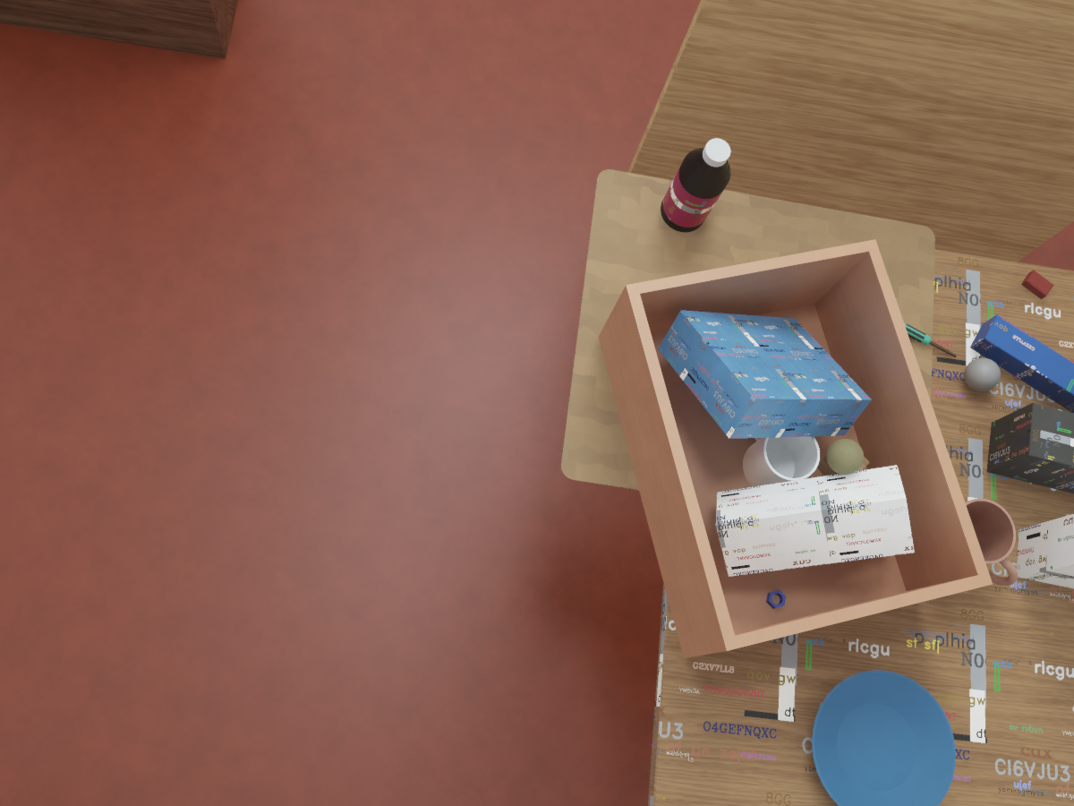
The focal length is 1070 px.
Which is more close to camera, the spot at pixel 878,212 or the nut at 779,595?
I'd say the nut at 779,595.
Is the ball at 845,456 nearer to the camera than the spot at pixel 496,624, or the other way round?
The ball at 845,456 is the nearer one.
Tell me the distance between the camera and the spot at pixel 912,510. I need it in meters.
1.23 meters, roughly.
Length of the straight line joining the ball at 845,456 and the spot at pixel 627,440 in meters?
I get 0.26 meters.
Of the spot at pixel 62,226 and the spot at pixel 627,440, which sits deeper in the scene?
The spot at pixel 62,226 is deeper.
